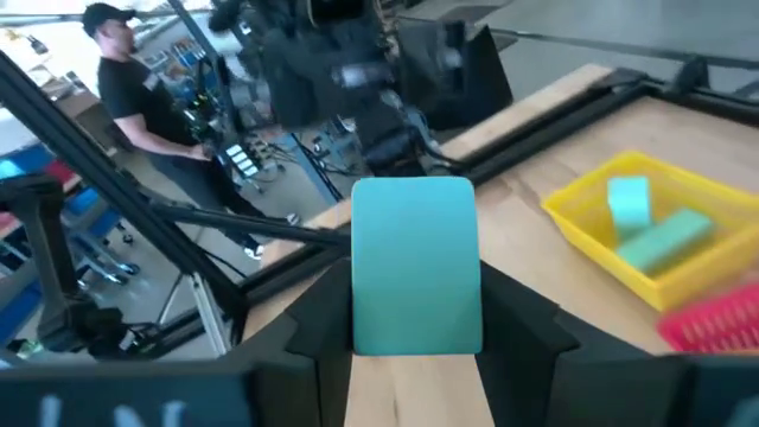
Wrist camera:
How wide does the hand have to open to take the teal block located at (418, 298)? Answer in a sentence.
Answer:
It measures about 0.031 meters.
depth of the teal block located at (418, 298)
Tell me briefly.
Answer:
0.091 meters or so.
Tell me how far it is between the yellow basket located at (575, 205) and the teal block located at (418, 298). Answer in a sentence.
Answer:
They're about 0.389 meters apart.
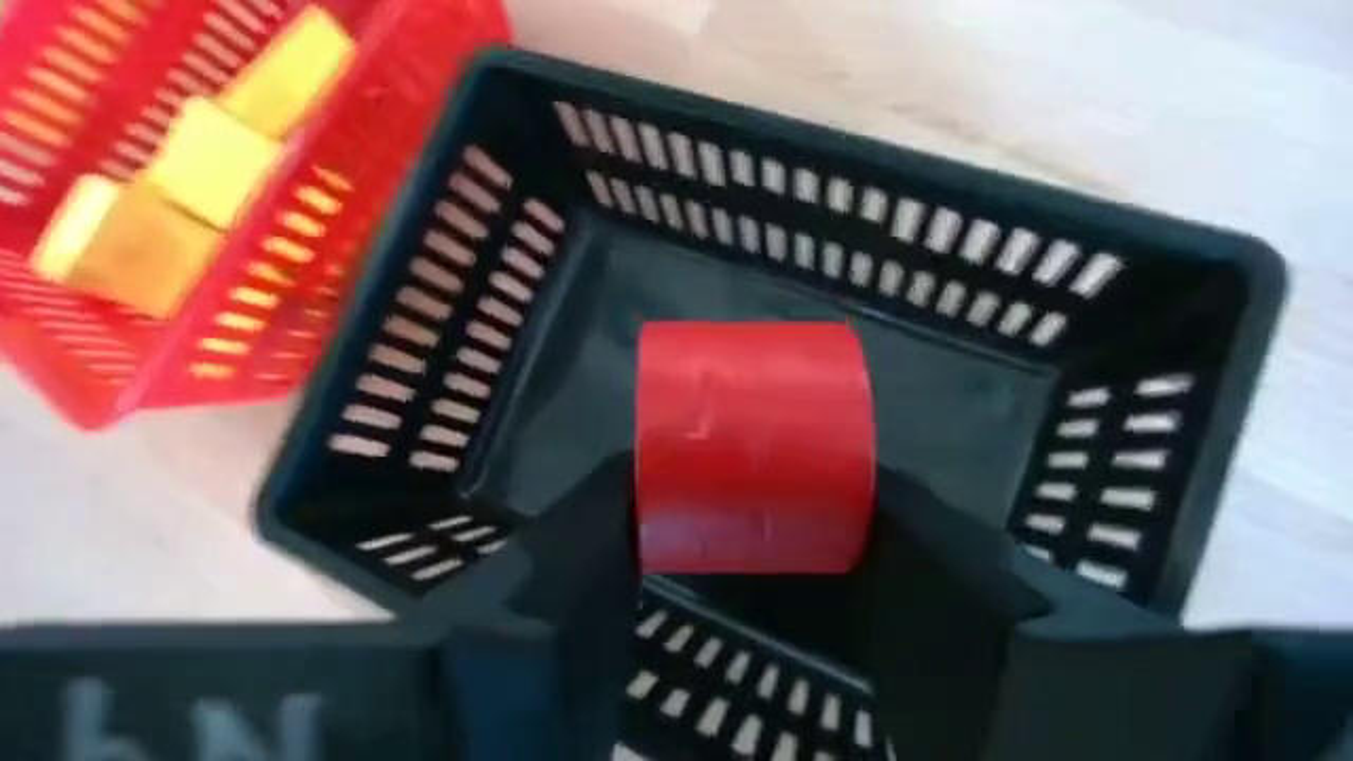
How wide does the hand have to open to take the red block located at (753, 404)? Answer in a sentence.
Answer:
It measures about 0.030 meters.
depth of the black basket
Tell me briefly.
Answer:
0.186 meters or so.
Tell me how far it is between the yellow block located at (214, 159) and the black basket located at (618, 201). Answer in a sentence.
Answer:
They're about 0.114 meters apart.
